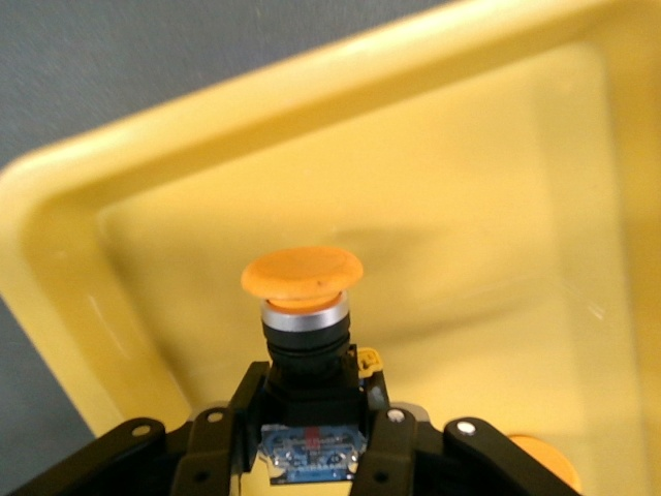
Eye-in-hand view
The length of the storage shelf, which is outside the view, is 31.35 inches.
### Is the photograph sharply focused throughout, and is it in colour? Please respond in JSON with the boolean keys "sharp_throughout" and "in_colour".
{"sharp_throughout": false, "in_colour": true}

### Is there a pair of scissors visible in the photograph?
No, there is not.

### Which is the far one, the yellow tray @ 93,289 or pixel 411,331?
pixel 411,331

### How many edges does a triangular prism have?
Nine edges

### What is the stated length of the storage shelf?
31.35 inches

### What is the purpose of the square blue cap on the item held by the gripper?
The cap on the held item is round and orange, rather than square and blue.

